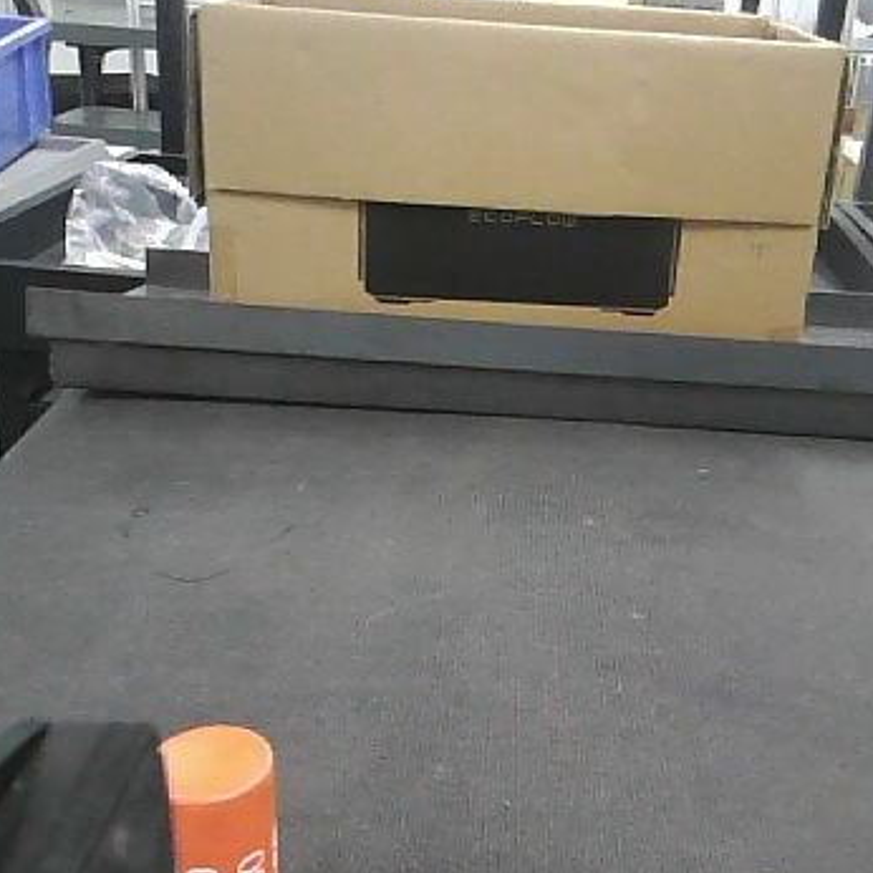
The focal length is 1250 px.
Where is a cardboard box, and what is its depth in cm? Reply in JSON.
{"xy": [427, 155], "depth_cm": 89.9}
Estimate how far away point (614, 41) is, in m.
0.878
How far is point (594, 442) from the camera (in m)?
0.936
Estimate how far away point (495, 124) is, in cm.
89.4
